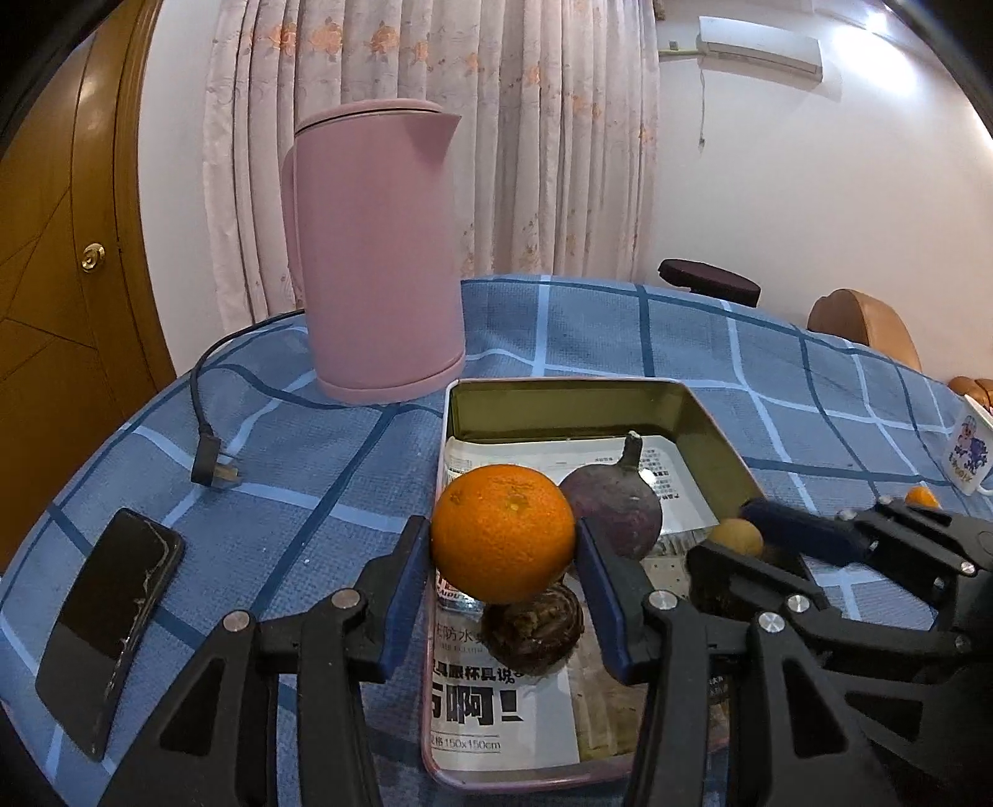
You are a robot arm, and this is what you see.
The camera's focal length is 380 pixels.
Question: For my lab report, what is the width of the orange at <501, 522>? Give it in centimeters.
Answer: My estimate is 4.4 centimeters.

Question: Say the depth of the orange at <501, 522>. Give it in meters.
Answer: Around 0.105 meters.

